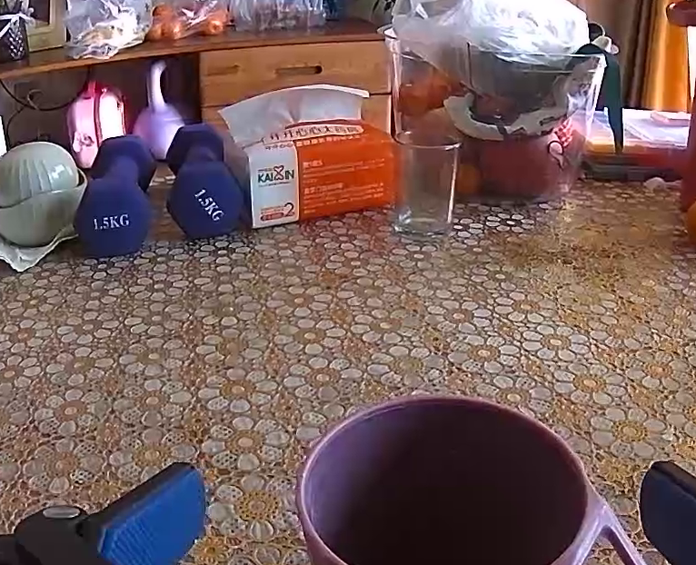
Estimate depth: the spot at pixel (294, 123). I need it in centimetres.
57.4 cm.
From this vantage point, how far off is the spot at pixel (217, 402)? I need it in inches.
14.6 in.
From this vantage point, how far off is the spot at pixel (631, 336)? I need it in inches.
16.4 in.
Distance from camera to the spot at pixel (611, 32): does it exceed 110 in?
No.
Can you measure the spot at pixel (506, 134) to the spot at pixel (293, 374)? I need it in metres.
0.330 m.
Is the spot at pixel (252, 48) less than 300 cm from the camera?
Yes.
